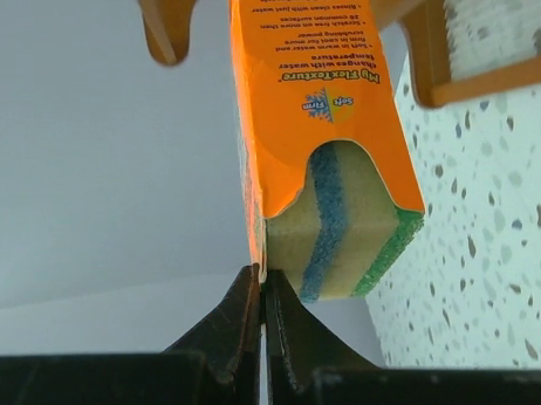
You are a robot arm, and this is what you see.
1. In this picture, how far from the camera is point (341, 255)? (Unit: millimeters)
roughly 128 mm
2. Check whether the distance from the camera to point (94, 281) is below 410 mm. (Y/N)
N
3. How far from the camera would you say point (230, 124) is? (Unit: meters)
roughly 0.679 m
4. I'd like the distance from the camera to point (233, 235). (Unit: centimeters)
roughly 93.9 cm
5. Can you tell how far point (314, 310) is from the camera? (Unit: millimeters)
roughly 1021 mm
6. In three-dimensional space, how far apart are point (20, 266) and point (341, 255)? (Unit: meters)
roughly 0.920 m
